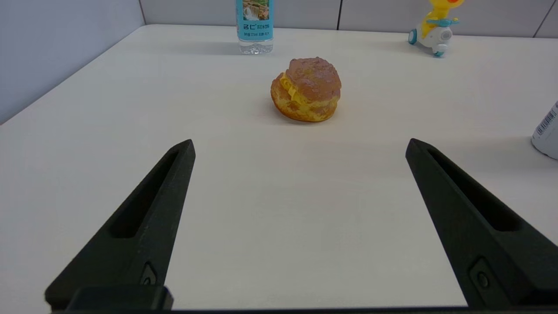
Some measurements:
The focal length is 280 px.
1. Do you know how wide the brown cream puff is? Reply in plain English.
Best guess: 7.7 cm.
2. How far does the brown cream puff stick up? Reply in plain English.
It stands 5.6 cm high.
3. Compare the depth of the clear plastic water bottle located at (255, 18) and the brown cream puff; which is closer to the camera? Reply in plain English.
The brown cream puff, by the look of it.
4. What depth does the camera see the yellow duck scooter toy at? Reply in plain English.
Roughly 46.7 cm.
